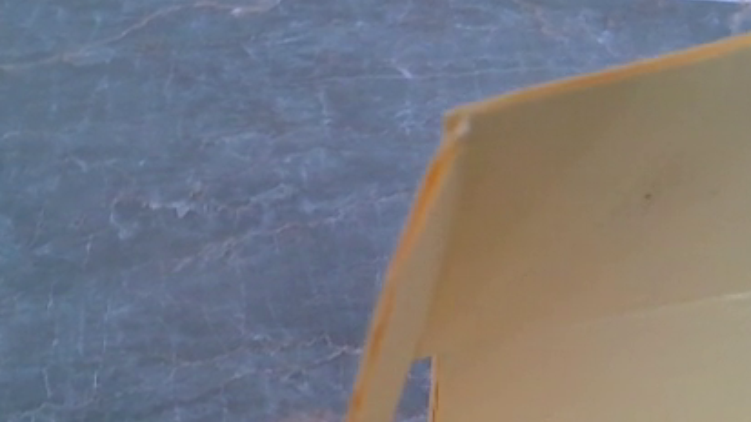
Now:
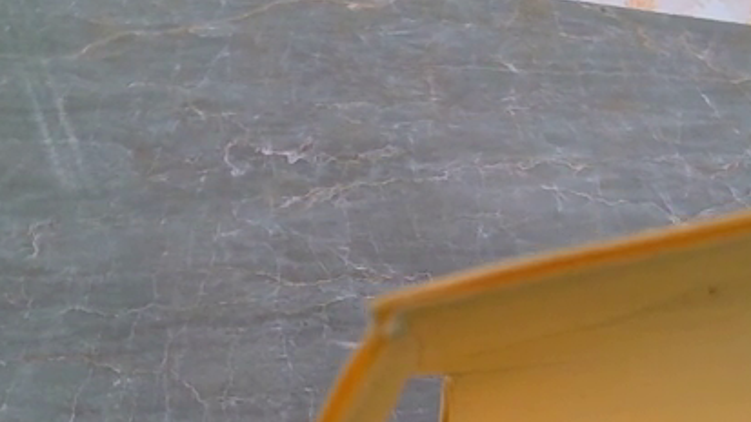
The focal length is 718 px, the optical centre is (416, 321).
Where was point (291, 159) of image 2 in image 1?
[181, 211]
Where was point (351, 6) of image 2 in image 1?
[236, 11]
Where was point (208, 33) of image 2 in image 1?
[84, 61]
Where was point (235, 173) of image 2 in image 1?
[123, 236]
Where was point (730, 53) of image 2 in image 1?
[630, 33]
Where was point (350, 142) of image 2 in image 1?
[240, 184]
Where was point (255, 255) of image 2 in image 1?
[148, 333]
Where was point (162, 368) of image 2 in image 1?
out of view
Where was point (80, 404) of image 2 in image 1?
out of view
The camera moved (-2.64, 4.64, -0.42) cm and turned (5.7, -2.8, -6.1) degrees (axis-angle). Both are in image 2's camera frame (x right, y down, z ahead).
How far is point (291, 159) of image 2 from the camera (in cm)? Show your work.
Same point in image 1: (181, 211)
Lens distortion: small
With the camera's turn undone = (181, 211) rotated by (-5.7, 2.8, 6.1) degrees = (231, 262)
Parallax in y = 262 - 159 = 103 px
Pixels from centre = 262 - 321 = -59 px
Depth = (focal length · move down - pixels from centre · move ahead) / parallax = (718 · 4.64 - (-59) · (-0.42)) / 103 = (3331.52 - 24.78) / 103 = 3306.74 / 103 = 32.1 cm
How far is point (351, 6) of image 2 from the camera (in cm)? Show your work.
Same point in image 1: (236, 11)
Lens distortion: small
With the camera's turn undone = (236, 11) rotated by (-5.7, 2.8, 6.1) degrees = (307, 80)
Parallax in y = 80 - 6 = 74 px
Pixels from centre = 80 - 321 = -241 px
Depth = (focal length · move down - pixels from centre · move ahead) / parallax = (718 · 4.64 - (-241) · (-0.42)) / 74 = (3331.52 - 101.22) / 74 = 3230.3 / 74 = 43.7 cm
